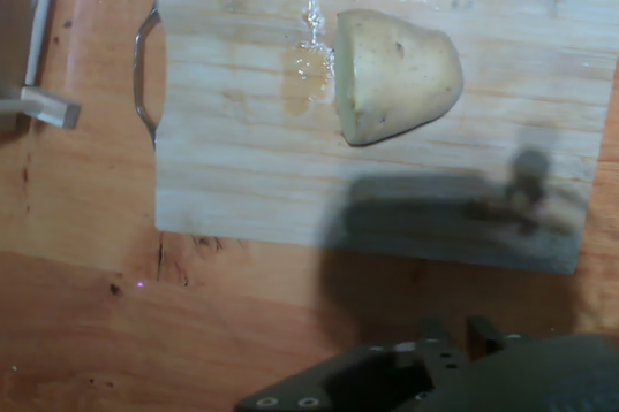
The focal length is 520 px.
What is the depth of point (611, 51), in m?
0.37
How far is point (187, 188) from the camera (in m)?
0.41
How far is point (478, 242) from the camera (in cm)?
41.2
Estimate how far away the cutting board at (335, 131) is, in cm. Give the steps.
True size: about 33.2 cm
Edge pixels: (159, 127), (601, 137)
Apparent size = sqrt((601 - 159)^2 + (137 - 127)^2) = 442 px
Depth = focal length * true size / apparent size = 520 * 33.2 / 442 = 39.1 cm
